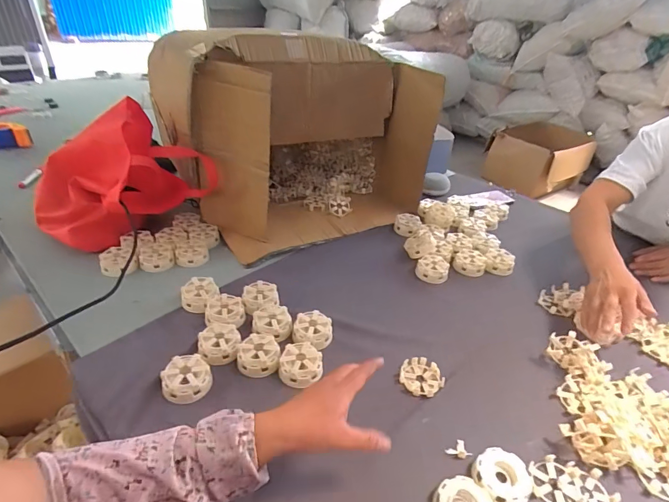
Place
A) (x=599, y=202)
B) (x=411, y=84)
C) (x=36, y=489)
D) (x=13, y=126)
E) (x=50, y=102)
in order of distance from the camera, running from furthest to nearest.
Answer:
(x=50, y=102), (x=13, y=126), (x=411, y=84), (x=599, y=202), (x=36, y=489)

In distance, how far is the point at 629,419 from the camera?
524 millimetres

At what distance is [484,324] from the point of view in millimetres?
736

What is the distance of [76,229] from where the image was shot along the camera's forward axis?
0.843m

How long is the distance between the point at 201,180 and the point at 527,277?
75.5 cm

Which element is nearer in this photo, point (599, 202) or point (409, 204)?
point (599, 202)

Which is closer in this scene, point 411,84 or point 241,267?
point 241,267

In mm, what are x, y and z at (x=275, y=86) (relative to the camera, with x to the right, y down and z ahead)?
(-151, -422, 996)

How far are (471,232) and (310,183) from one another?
0.476 meters

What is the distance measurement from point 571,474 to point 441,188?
2.702ft

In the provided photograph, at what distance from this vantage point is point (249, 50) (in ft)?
2.840

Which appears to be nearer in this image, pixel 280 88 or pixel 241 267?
pixel 241 267

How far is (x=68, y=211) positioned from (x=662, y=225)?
1.350m

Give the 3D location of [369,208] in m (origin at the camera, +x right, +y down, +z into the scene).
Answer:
(0.094, -0.116, 1.060)

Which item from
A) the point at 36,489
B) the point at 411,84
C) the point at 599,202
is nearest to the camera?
the point at 36,489

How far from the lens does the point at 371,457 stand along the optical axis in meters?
0.509

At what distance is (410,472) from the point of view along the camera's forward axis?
497 mm

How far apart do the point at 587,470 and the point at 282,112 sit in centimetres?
100.9

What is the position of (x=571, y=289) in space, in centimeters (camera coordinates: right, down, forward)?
(49.2, 8.0, 80.6)

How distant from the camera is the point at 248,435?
0.403m

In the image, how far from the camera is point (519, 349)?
681 millimetres

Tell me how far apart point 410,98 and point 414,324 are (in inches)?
23.14

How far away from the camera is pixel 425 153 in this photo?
100.3cm
